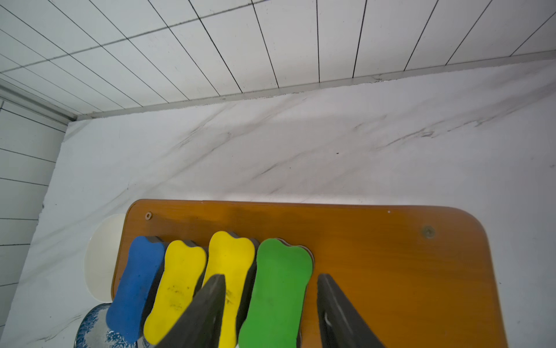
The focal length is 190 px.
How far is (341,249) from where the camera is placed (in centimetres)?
14.3

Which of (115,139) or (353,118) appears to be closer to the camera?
(353,118)

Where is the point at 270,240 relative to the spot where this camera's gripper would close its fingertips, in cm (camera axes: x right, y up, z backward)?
(0.0, 0.7, -4.4)

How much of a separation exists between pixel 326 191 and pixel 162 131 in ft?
1.196

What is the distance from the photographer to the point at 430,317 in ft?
0.396

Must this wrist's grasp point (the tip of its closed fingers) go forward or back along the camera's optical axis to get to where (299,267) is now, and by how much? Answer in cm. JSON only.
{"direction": "forward", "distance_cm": 3.5}

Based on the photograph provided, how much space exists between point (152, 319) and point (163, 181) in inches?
11.25

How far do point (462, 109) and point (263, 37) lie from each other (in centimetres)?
30.5

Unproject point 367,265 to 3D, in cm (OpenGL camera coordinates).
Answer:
(6.8, -6.0, -13.6)

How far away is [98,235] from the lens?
320mm

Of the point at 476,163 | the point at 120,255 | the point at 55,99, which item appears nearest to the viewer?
the point at 120,255

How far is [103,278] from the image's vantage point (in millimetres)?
314

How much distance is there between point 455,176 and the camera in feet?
0.848

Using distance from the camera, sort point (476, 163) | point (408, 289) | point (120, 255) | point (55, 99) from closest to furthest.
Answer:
point (408, 289)
point (120, 255)
point (476, 163)
point (55, 99)

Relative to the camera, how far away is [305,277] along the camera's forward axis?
0.128 meters

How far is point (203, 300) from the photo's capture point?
7.5cm

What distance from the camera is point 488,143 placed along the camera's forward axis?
0.258 meters

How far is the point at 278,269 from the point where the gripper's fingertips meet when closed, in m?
0.039

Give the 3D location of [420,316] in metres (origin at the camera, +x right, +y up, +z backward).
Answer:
(0.094, -0.083, -0.122)

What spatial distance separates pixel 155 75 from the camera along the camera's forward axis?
37.7 cm

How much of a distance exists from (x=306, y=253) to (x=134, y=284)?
143 millimetres

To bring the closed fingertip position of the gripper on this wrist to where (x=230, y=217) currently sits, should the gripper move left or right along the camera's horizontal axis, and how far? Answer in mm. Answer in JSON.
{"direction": "left", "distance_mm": 37}

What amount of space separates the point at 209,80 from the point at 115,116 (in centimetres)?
28.3

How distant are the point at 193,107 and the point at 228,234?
348 millimetres

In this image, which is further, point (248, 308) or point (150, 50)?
point (150, 50)

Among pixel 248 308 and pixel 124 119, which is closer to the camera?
pixel 248 308

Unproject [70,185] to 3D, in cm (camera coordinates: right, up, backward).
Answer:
(-47.8, -2.5, -46.3)
